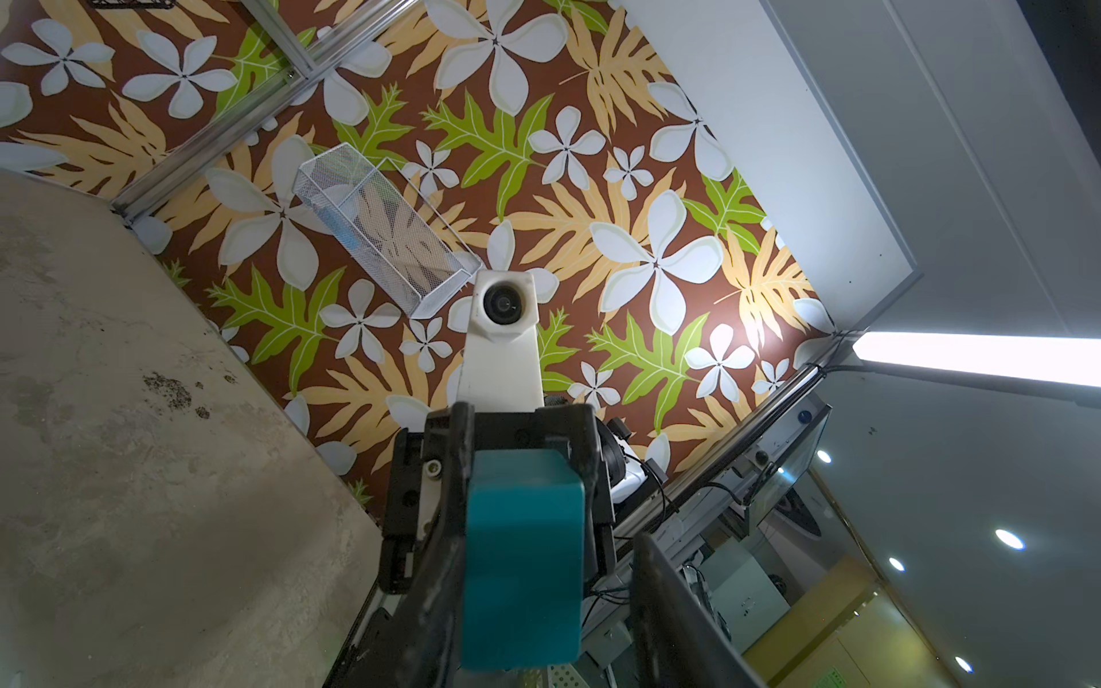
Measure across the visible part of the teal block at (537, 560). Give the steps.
True span ≈ 2.6 cm
Opposite edges: (466, 558), (582, 562)
Span in pixels = √((582 − 466)² + (562 − 558)²) = 116 px
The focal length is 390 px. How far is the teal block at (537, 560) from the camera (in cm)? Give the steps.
Depth = focal length × true span / span in pixels = 390 × 2.6 / 116 = 8.7 cm
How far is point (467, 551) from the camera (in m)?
0.09
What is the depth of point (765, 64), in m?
0.77
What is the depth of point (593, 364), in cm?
77.9
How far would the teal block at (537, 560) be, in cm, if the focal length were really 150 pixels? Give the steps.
Depth = focal length × true span / span in pixels = 150 × 2.6 / 116 = 3.4 cm
